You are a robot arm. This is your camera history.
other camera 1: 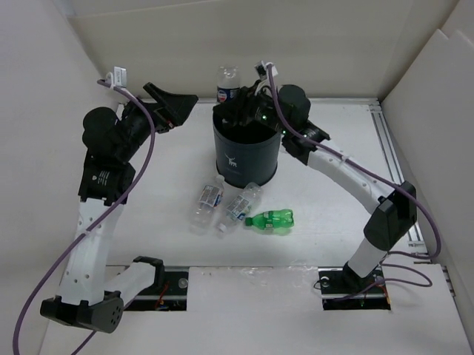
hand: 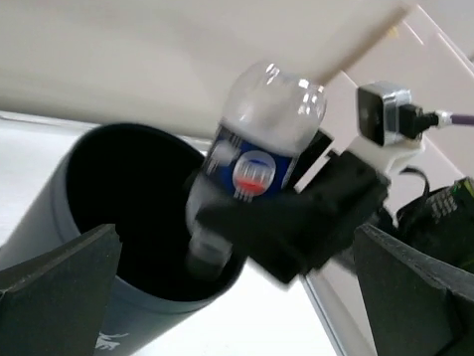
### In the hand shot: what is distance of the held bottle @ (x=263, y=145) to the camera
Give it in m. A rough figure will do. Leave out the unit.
0.24

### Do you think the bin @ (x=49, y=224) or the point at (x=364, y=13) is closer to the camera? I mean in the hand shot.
bin @ (x=49, y=224)

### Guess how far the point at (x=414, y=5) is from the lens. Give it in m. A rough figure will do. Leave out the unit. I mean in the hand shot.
0.92

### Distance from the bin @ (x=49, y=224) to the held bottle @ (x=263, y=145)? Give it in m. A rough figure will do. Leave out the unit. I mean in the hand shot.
0.22

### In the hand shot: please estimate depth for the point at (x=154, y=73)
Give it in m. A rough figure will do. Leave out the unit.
0.76

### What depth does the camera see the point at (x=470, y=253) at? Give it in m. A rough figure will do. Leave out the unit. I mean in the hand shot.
0.27

